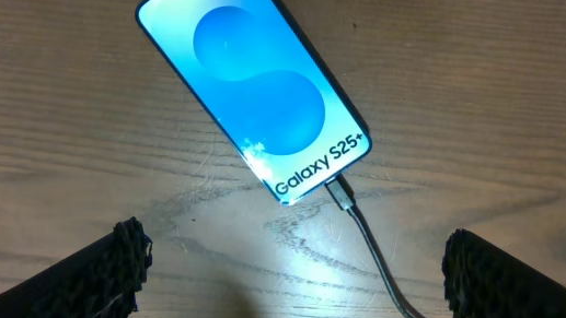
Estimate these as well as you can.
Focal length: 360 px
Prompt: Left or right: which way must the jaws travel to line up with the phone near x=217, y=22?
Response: Left

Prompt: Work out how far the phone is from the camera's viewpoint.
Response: 21.2 centimetres

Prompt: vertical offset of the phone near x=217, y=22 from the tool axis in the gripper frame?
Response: 3.4 centimetres up

